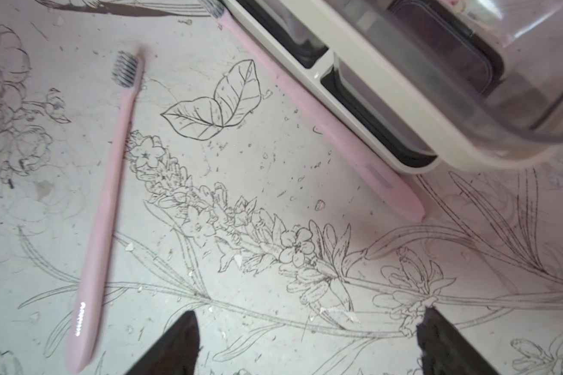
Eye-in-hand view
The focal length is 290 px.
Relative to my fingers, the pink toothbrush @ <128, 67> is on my left.
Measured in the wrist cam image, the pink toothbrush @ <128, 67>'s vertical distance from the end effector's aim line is 5.8 cm up.
